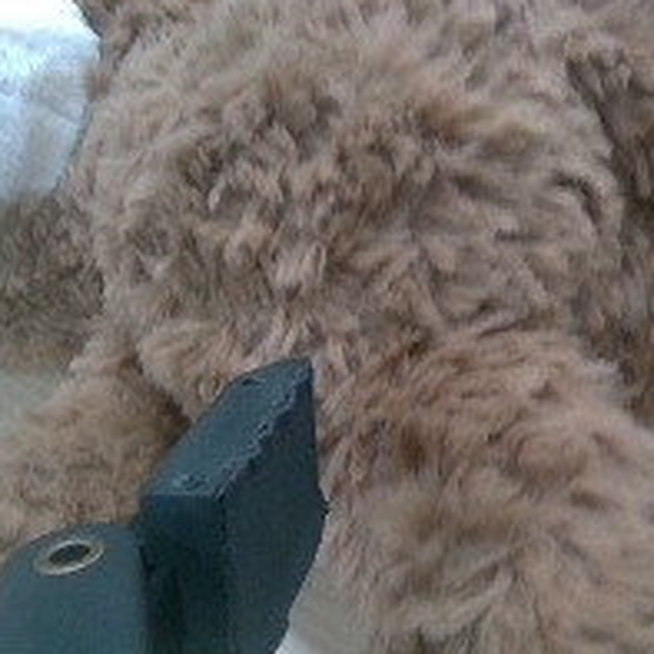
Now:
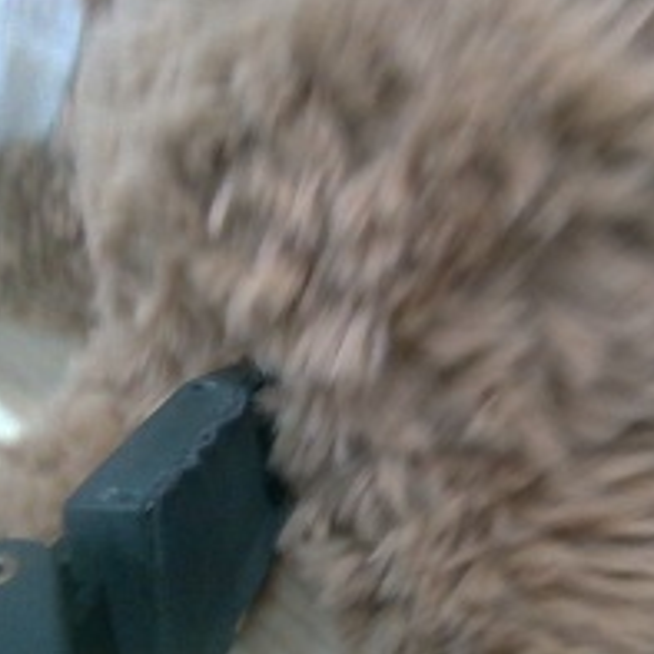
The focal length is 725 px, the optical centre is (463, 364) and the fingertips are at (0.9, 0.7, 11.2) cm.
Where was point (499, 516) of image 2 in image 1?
[404, 363]
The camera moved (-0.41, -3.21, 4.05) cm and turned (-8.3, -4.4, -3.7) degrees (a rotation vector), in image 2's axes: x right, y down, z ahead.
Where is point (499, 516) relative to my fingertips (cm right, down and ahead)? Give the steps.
Same point in image 1: (404, 363)
Lens distortion: small
Corrected for the turn = (404, 363) rotated by (8.3, 4.4, 3.7) degrees = (463, 255)
Shift in y = 255 - 516 = -261 px
Pixels from centre = 255 - 364 = -109 px
Depth = (focal length * move down - pixels from centre * move ahead) / shift = (725 * (-3.21) - (-109) * 4.05) / (-261) = (-2327.25 - (-441.45)) / (-261) = -1885.8 / (-261) = 7.2 cm
Right of the camera = (x - centre x) * depth / focal length = (499 - 463) * 7.2 / 725 = 0.4 cm
Down from the camera = (y - centre y) * depth / focal length = (516 - 364) * 7.2 / 725 = 1.5 cm
From the fingertips = (right, down, depth) - fingertips = (0.4, 1.5, 7.2) - (0.9, 0.7, 11.2) = (-0.5, 0.8, -4.0) cm
Would closing now pinch that exact spot? maybe
